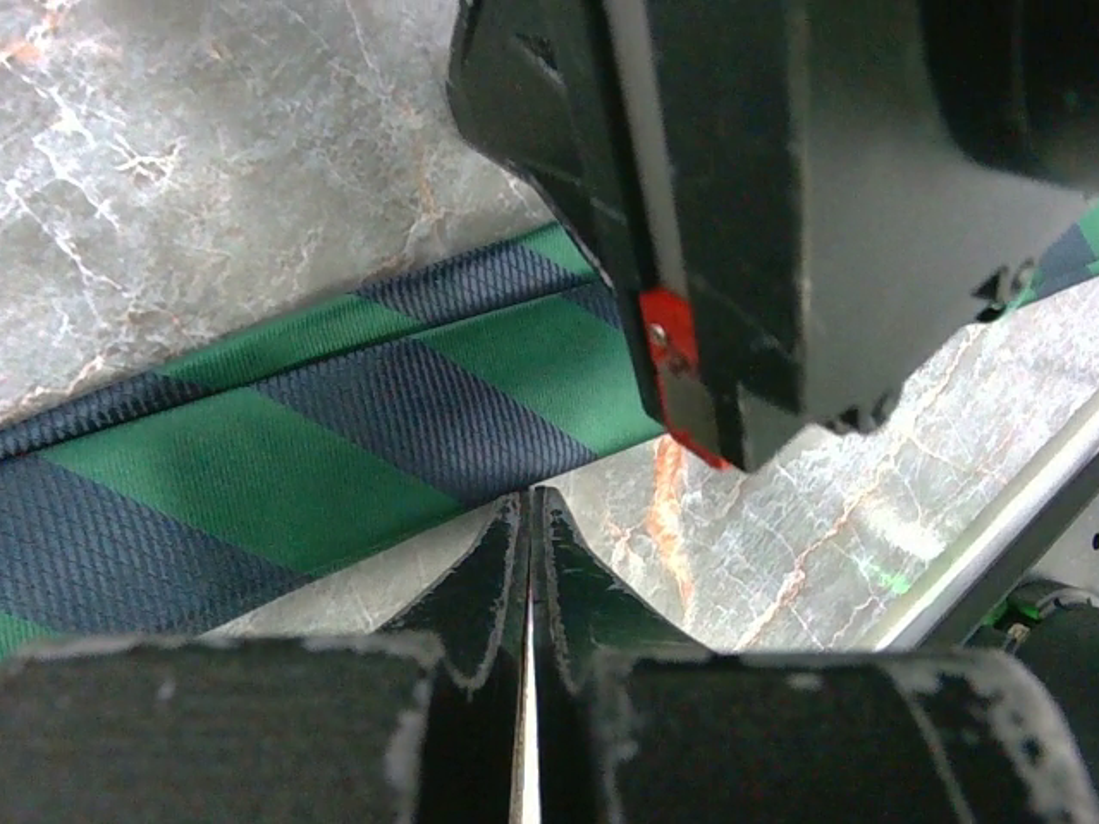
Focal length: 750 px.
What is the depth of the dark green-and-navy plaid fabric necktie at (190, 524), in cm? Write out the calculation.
Physical size ≈ 4.3 cm
Endpoints: (126, 381), (232, 616)
Apparent size = √((232 - 126)² + (616 - 381)²) = 258 px
Distance from the camera = focal length · physical size / apparent size = 750 · 4.3 / 258 = 12.5 cm
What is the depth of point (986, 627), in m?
0.214
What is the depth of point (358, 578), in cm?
14.0
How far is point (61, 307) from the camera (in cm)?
11.5
